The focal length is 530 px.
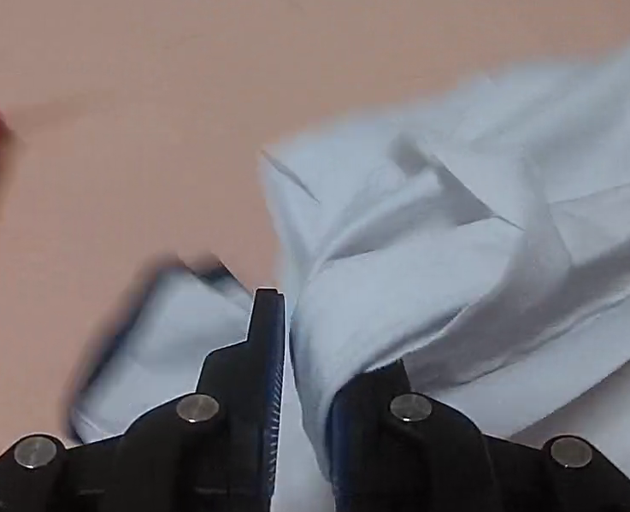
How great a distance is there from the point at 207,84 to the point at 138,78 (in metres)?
0.047

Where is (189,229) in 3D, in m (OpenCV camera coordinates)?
(-0.055, -0.011, 0.226)

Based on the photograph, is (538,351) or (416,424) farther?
(538,351)

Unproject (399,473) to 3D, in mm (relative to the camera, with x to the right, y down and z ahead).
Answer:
(13, 35, 79)

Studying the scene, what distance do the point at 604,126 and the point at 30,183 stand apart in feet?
0.924

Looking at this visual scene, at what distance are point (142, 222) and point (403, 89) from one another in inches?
5.63

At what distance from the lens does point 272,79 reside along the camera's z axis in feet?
0.874

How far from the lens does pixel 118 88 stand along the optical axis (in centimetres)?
27.8

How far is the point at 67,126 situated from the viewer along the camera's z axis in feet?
0.881

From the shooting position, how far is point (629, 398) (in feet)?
0.579

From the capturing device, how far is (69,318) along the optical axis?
0.210 metres

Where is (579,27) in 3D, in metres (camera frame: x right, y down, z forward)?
(0.159, -0.128, 0.262)

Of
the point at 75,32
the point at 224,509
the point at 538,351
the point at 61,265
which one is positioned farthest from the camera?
the point at 75,32

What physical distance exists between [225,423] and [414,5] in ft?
0.907

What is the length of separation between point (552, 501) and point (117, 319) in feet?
0.598

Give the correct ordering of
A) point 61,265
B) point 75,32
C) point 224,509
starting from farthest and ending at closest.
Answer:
point 75,32 > point 61,265 > point 224,509

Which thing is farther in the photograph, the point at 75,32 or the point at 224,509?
the point at 75,32

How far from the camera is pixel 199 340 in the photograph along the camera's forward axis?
199 millimetres

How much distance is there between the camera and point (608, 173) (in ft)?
0.628

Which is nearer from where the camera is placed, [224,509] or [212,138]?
[224,509]

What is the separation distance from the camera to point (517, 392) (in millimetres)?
168

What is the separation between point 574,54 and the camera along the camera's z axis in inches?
9.92

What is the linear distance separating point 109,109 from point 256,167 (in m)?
0.101
